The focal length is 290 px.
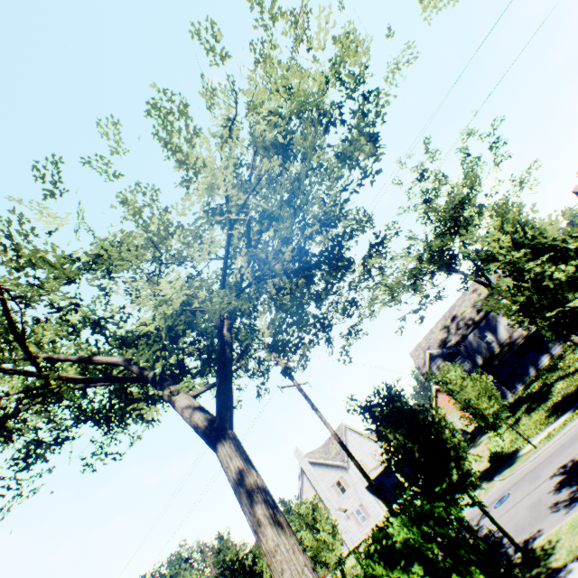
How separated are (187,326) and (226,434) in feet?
13.8

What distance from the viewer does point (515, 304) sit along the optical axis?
343 inches

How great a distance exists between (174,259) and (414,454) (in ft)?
32.2

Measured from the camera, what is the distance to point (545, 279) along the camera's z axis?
7.78 metres

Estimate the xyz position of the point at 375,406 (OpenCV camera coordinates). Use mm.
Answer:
(3357, 4588, 11250)

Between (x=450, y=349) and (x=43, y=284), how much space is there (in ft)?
120

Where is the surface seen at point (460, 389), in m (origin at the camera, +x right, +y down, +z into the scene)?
(11.03, 6.49, 18.62)

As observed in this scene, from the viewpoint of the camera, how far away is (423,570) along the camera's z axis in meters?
4.84

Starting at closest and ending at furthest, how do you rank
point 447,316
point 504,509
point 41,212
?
point 41,212 < point 504,509 < point 447,316

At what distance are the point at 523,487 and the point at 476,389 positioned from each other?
5581 millimetres

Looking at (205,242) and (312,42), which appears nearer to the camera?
(205,242)

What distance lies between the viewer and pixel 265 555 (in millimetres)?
3562

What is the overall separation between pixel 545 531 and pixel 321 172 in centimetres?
1297

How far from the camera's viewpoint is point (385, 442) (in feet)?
31.3

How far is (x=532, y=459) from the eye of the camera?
615 inches

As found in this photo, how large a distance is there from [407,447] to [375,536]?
3.43m

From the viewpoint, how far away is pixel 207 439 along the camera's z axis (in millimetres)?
4754

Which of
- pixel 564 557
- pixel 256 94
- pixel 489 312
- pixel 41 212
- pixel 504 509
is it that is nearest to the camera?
pixel 256 94

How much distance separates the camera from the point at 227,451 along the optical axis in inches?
174

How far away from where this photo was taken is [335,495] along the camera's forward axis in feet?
121

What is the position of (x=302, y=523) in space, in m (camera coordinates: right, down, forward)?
(1.16, 19.42, 23.95)

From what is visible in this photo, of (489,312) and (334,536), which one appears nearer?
(334,536)

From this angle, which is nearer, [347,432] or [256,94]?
[256,94]
